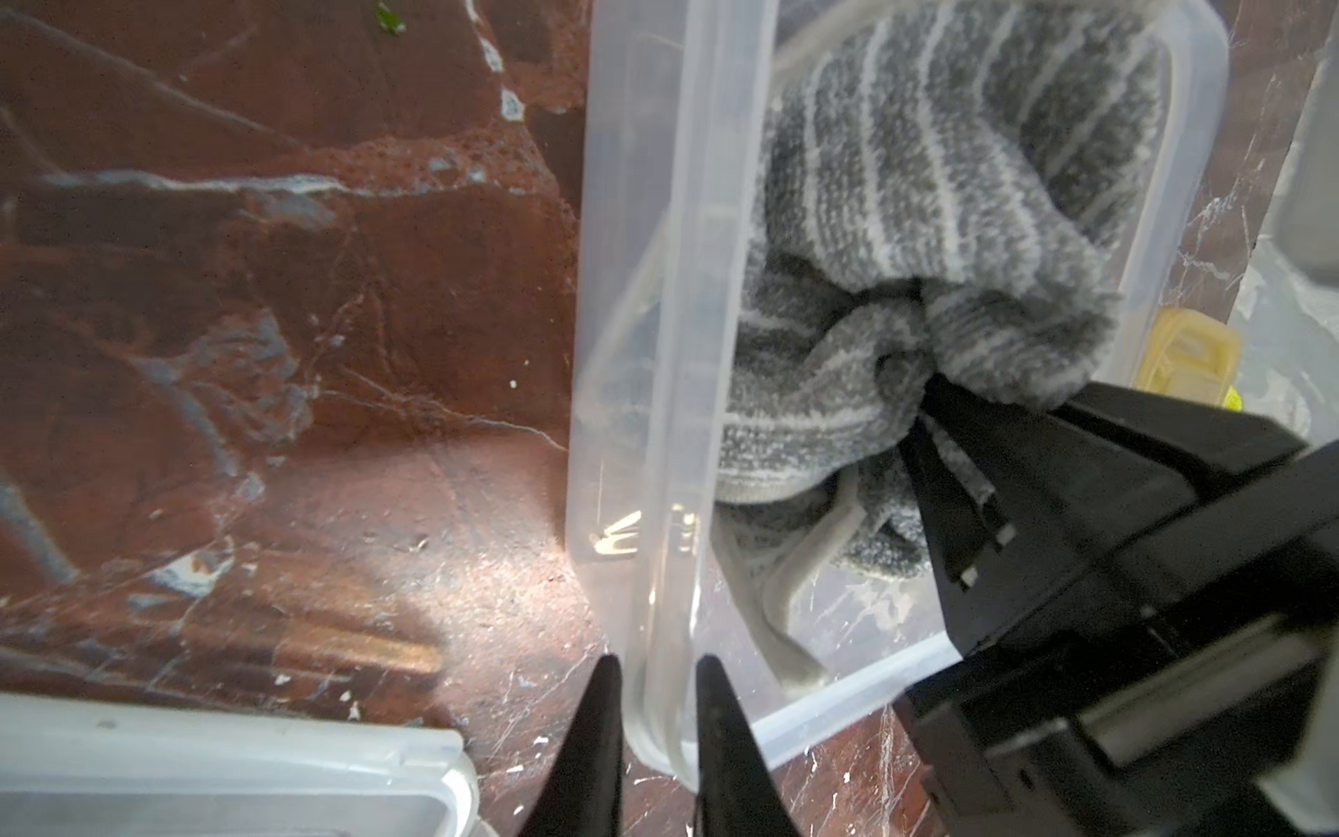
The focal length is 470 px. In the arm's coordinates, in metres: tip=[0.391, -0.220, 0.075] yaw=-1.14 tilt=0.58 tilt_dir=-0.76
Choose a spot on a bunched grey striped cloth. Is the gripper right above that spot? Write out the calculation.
Bunched grey striped cloth: pixel (943, 183)
Where the gripper would land: (667, 681)
Gap right in the picture ≈ 0.051 m
Gap up in the picture ≈ 0.090 m
Picture right, in the arm's axes = (cos(yaw), sin(yaw)) = (cos(-1.14), sin(-1.14)) = (0.418, -0.909)
Picture up, in the arm's axes = (-sin(yaw), cos(yaw)) = (0.909, 0.418)
Move = gap right × picture right + gap up × picture up = 0.051 × (0.418, -0.909) + 0.090 × (0.909, 0.418) = (0.103, -0.009) m
New position = tip + move = (0.391, -0.220) + (0.103, -0.009) = (0.494, -0.229) m
Distance to move = √(0.103² + (-0.009)²) = 0.103 m
Lined up (within 0.02 m)? 0.103 ≥ 0.02, so no
